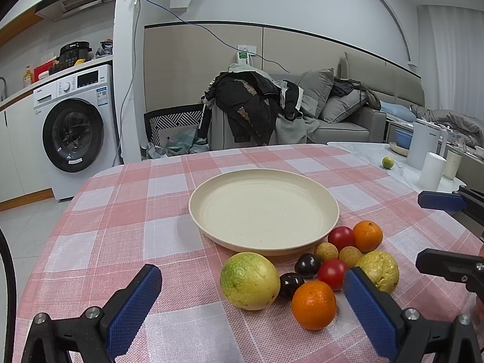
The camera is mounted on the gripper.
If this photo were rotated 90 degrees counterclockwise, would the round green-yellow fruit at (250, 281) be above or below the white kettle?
below

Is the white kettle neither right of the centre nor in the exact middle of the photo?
no

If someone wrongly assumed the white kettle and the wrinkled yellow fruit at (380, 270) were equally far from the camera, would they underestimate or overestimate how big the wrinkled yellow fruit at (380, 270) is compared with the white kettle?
overestimate

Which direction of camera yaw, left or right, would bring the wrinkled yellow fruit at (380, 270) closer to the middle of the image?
right

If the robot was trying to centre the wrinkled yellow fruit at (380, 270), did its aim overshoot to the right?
no

